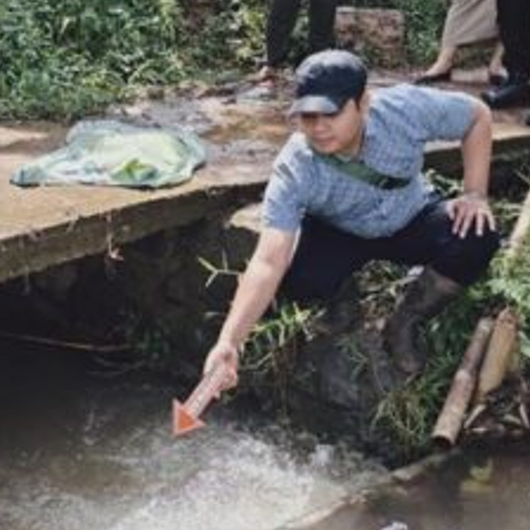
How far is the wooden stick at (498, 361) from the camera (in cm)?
380.7
